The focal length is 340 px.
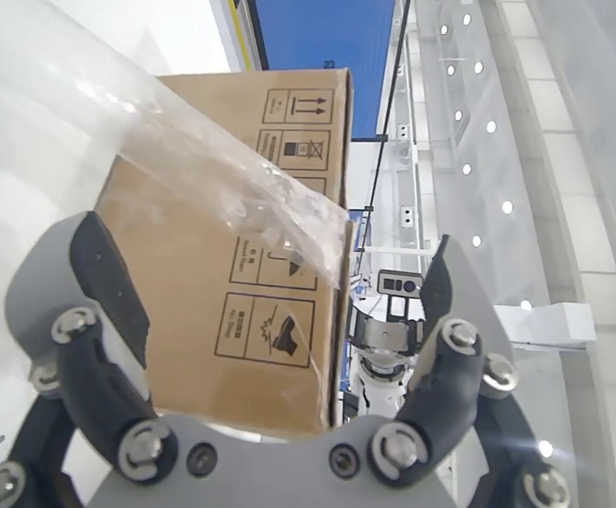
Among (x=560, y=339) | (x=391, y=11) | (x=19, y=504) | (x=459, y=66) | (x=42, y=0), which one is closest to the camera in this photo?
(x=19, y=504)

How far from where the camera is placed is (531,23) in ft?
18.050

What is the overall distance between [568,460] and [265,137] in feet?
21.882

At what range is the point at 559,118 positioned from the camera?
523.4 cm

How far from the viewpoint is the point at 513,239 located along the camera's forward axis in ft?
19.208

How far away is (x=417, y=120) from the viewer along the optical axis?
6.645 meters

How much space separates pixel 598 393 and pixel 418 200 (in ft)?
12.826

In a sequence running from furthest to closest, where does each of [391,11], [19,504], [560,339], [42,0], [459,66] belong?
1. [459,66]
2. [560,339]
3. [391,11]
4. [42,0]
5. [19,504]

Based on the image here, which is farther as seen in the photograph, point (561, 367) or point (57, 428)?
point (561, 367)

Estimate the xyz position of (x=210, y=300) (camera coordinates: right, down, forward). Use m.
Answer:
(-0.052, 0.025, 0.181)

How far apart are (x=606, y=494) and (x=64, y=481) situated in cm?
661.4

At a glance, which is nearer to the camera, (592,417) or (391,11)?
(391,11)

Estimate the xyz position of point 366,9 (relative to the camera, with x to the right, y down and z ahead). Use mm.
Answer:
(396, -1611, 2107)

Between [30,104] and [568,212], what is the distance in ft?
20.280

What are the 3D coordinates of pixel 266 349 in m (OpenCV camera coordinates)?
(-0.020, 0.047, 0.170)

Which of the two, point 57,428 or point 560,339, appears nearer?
point 57,428

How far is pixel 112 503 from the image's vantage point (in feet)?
0.177

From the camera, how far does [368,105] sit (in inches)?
113.02

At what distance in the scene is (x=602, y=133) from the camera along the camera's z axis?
480.0 centimetres

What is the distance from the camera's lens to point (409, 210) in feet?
21.985

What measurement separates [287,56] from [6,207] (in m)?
2.777

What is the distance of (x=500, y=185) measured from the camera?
19.753 ft

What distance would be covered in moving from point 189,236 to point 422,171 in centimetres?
718.2
